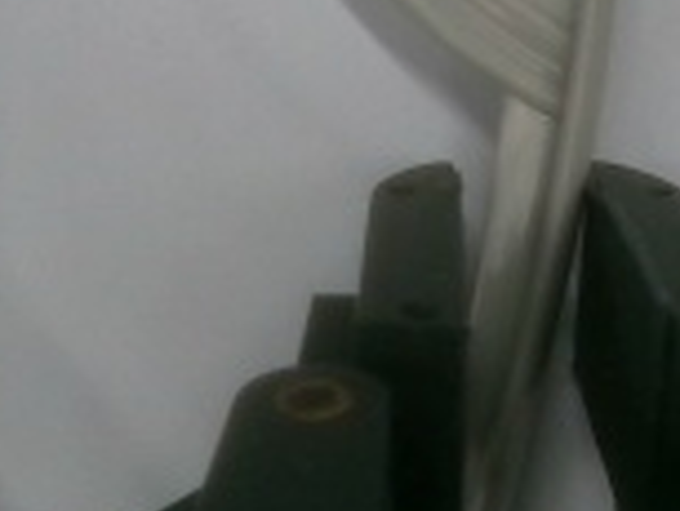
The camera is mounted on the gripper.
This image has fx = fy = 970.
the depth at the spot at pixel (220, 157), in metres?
0.120 metres
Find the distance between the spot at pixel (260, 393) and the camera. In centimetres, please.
7.1 centimetres
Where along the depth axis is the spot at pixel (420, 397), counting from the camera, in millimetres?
73 millimetres
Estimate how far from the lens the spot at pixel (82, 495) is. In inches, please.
4.8 inches
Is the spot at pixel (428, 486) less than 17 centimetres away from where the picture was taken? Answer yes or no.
Yes
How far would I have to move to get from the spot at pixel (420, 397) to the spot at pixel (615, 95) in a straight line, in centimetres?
5.0 centimetres
